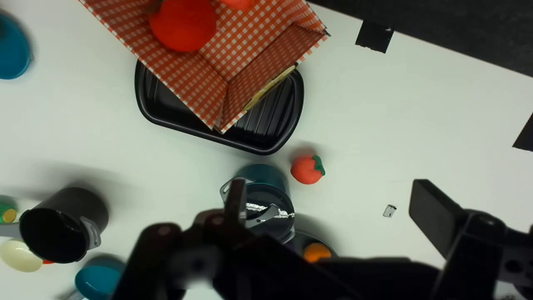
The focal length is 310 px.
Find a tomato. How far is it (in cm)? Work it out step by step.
Location: (308, 172)
Endpoints: (292, 175), (322, 164)
Size in the image = sqrt((322 - 292)^2 + (175 - 164)^2) = 32 px
Actual size: about 5.2 cm
Distance = focal length * actual size / size in the image = 310 * 5.2 / 32 = 50.4 cm
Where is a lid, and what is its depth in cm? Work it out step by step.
Location: (13, 43)
Endpoints: (15, 23), (15, 77)
Size in the image = 77 - 23 = 54 px
Actual size: about 8.2 cm
Distance = focal length * actual size / size in the image = 310 * 8.2 / 54 = 47.1 cm
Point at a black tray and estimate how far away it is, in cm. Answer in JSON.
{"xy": [260, 133], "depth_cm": 52.5}
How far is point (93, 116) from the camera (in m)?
0.52
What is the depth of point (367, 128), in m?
0.52
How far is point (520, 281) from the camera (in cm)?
11.3
